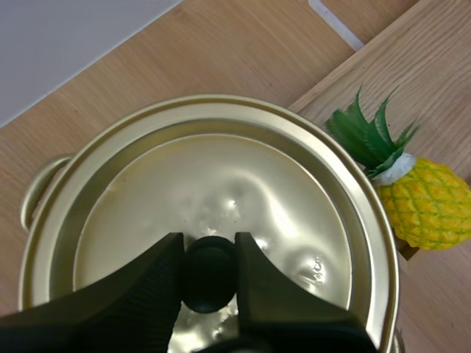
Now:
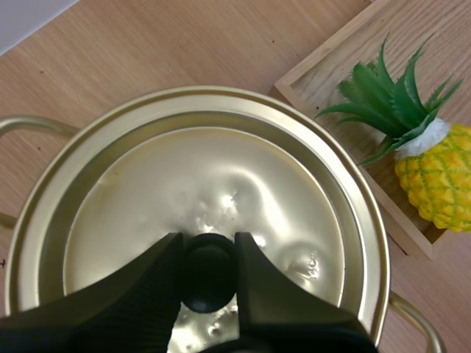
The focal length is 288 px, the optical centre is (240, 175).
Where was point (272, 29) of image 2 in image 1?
[270, 74]
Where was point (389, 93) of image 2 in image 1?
[363, 133]
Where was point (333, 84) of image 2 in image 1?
[321, 121]
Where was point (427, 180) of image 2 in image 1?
[397, 205]
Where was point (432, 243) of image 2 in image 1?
[407, 259]
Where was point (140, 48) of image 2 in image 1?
[157, 91]
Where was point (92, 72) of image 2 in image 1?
[117, 110]
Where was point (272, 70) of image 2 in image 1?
hidden
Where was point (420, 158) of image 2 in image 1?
[391, 187]
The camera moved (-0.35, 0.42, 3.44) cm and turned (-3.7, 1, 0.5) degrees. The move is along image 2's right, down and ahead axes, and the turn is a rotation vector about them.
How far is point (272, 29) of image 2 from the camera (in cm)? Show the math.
Match in image 1: (270, 74)
Lens distortion: small
With the camera's turn undone = (270, 74) rotated by (3.7, -1, -0.5) degrees = (265, 53)
Disparity in y = 53 - 29 = 24 px
Pixels from centre = 53 - 175 = -122 px
Depth = (focal length * move down - pixels from centre * move ahead) / disparity = (288 * 0.42 - (-122) * 3.44) / 24 = (120.96 - (-419.68)) / 24 = 540.64 / 24 = 22.5 cm
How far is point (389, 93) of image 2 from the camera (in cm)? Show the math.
Match in image 1: (363, 133)
Lens distortion: small
With the camera's turn undone = (363, 133) rotated by (3.7, -1, -0.5) degrees = (358, 113)
Disparity in x = 358 - 389 = -31 px
Pixels from centre = 358 - 240 = 118 px
Depth = (focal length * move right - pixels from centre * move ahead) / disparity = (288 * (-0.35) - 118 * 3.44) / (-31) = (-100.8 - 405.92) / (-31) = -506.72 / (-31) = 16.3 cm
